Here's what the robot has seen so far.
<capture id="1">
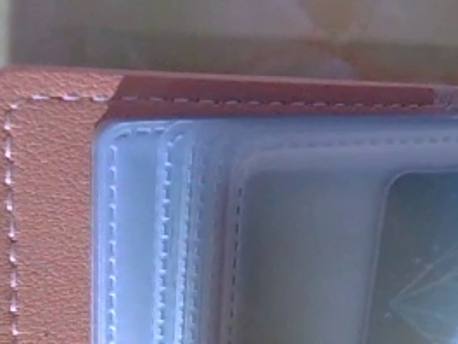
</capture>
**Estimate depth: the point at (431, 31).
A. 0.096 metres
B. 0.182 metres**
A

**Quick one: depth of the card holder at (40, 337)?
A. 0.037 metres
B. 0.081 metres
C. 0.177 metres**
B

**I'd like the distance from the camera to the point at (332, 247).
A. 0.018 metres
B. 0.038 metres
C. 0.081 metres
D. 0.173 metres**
C

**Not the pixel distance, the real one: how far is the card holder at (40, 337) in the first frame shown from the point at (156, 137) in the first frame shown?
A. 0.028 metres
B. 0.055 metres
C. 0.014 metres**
A

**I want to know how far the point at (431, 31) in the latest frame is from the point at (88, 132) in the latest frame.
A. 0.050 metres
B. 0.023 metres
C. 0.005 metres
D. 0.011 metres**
A

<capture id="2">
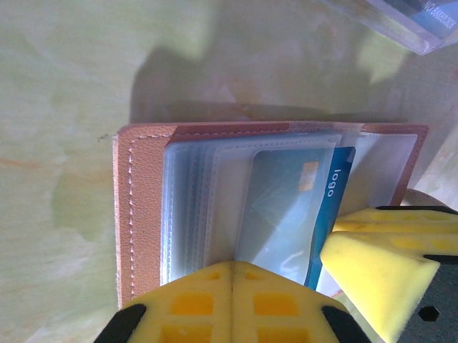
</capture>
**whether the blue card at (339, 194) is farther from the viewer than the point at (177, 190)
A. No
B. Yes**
B

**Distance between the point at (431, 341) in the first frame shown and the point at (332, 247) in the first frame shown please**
0.023 metres

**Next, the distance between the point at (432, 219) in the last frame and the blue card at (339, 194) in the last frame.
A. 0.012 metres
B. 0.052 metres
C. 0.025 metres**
B

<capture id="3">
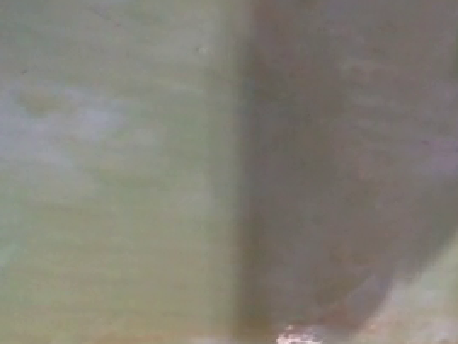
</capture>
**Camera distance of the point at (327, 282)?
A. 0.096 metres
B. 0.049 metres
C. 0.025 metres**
A

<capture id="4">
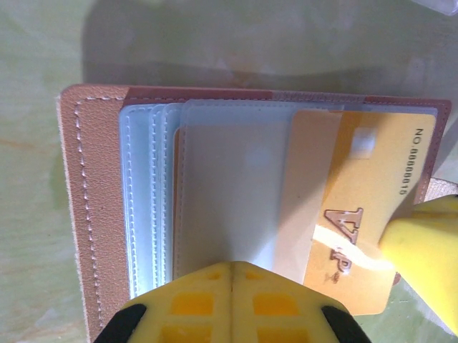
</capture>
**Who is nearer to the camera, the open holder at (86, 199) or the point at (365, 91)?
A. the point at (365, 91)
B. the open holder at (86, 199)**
B

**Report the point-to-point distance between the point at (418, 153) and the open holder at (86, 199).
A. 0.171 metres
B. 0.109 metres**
B

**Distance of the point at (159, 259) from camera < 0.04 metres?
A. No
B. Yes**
A

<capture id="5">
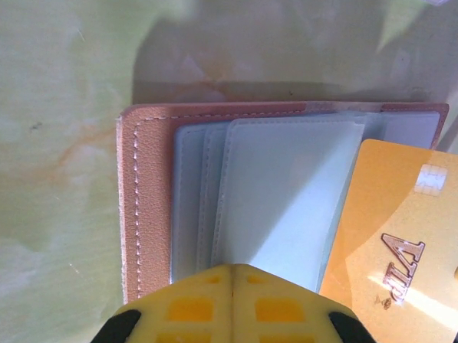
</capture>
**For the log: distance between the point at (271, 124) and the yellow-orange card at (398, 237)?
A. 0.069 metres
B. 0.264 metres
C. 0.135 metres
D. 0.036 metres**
A

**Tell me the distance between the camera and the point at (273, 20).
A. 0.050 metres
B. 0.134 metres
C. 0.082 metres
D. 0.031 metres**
C

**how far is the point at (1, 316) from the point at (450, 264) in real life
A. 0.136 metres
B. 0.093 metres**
A

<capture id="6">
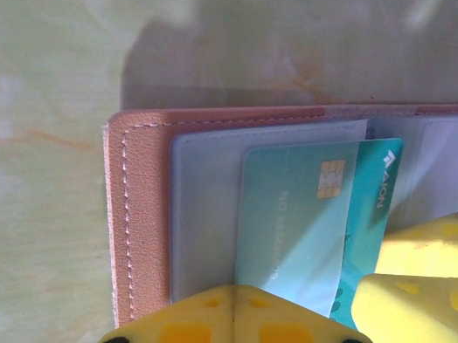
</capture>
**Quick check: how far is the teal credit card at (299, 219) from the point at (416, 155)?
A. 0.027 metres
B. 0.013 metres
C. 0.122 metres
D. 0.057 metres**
D

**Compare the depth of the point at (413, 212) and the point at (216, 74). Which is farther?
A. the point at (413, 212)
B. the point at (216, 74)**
A

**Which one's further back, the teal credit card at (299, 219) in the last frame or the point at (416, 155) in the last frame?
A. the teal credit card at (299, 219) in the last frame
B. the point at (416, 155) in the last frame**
B

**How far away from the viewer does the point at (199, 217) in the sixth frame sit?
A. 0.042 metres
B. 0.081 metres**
B

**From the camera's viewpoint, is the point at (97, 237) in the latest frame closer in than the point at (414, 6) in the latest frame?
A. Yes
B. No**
A

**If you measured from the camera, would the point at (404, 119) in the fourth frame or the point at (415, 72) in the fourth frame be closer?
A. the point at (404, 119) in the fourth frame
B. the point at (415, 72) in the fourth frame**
A

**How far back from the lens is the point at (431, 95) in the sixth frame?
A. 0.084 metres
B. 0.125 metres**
B

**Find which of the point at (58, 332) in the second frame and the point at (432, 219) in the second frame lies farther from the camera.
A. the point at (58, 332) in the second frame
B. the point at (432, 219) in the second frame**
B

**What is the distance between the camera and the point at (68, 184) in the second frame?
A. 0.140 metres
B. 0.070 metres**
B

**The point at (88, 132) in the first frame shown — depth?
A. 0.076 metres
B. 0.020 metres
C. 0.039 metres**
A

